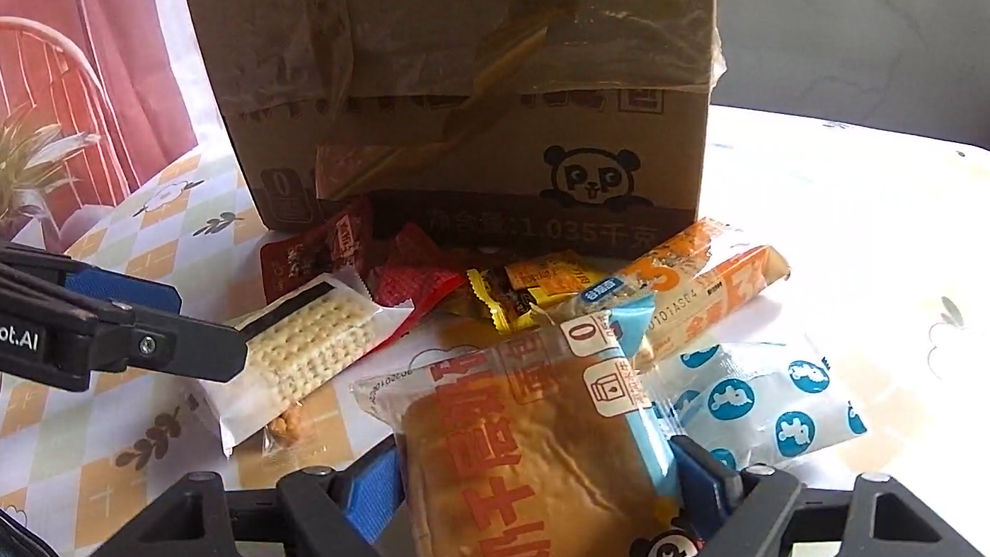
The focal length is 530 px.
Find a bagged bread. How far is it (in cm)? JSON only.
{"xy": [538, 460], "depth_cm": 12.0}
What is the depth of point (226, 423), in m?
0.175
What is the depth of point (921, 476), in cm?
16.2
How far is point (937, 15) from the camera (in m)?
1.013
